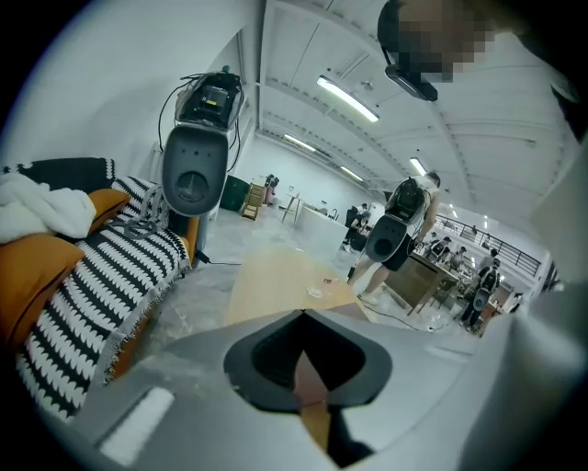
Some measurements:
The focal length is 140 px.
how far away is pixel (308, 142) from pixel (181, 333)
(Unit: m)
5.010m.
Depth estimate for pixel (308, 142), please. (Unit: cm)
389.5cm.
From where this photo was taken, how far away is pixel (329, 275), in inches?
25.0in.
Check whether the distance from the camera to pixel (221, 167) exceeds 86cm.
No.
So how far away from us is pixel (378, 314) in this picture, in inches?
48.1in.
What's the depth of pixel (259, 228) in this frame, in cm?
226.1cm.
